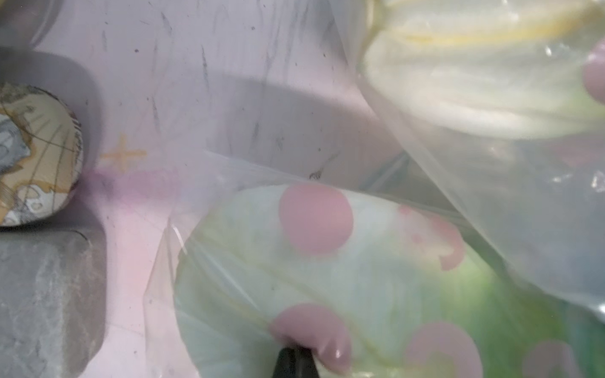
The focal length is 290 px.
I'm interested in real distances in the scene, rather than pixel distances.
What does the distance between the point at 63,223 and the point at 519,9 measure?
0.20 m

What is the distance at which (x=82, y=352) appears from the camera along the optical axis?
0.13 meters

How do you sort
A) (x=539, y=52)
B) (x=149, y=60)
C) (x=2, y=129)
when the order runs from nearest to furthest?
(x=539, y=52) < (x=2, y=129) < (x=149, y=60)

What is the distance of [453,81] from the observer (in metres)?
0.09

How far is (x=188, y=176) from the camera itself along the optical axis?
150 mm

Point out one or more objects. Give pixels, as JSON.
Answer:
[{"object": "pale-green oval chinese cabbage", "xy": [249, 282]}, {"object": "clear pink-dotted plastic zip-top bag", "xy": [536, 234]}]

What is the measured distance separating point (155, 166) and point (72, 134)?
0.04m

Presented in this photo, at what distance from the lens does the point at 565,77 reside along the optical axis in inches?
3.04

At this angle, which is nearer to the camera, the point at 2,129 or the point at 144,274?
the point at 2,129

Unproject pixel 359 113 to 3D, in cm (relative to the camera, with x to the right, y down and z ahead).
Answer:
(3.1, -3.8, 15.7)

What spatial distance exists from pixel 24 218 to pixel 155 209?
51 millimetres

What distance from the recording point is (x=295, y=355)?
0.287 feet

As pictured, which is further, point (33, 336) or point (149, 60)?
point (149, 60)

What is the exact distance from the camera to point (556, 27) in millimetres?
74

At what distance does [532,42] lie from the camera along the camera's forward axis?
0.08 metres

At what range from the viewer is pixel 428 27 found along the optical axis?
0.09 metres

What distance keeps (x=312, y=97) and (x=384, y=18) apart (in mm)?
68

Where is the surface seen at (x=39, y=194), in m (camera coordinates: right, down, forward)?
(-0.112, 0.002, 0.118)
